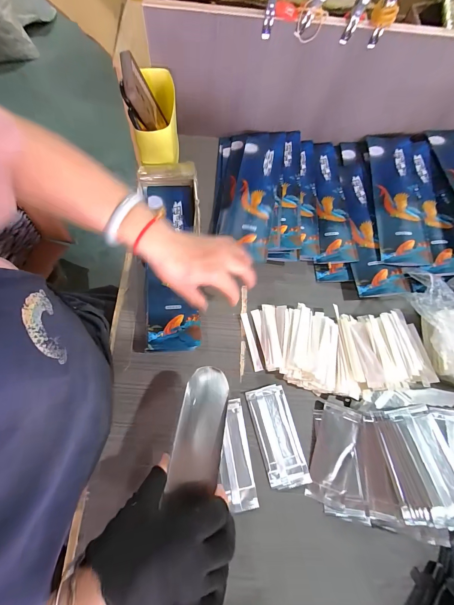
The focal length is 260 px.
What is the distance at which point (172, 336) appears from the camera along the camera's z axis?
378 millimetres

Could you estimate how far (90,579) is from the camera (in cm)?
20.4

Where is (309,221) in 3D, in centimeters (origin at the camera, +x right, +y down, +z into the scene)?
(14.8, -14.9, 48.5)

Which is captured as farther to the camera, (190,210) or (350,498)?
(190,210)

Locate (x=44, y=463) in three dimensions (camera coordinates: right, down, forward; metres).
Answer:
(-0.131, 0.114, 0.181)

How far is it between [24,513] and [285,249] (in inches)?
16.53

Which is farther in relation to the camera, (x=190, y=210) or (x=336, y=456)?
(x=190, y=210)

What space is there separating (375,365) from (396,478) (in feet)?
0.441

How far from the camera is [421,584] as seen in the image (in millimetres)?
348

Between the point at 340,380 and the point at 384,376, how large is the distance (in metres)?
0.055

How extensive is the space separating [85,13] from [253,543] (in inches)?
41.42

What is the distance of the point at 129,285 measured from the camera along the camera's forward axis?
425 mm

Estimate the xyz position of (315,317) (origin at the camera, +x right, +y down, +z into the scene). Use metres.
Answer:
(0.135, 0.022, 0.422)

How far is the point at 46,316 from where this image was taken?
207 millimetres

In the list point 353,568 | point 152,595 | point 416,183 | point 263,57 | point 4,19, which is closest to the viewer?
point 152,595

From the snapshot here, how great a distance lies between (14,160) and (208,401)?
33.4 cm

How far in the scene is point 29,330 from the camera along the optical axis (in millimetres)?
182

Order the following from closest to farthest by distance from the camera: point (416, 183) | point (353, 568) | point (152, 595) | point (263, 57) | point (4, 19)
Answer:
point (152, 595) → point (353, 568) → point (263, 57) → point (416, 183) → point (4, 19)

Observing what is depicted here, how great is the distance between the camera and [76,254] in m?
1.074

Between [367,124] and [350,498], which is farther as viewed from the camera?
[367,124]

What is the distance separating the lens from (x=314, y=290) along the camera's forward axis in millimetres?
461

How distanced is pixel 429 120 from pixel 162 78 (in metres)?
0.493

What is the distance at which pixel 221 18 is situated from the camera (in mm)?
371
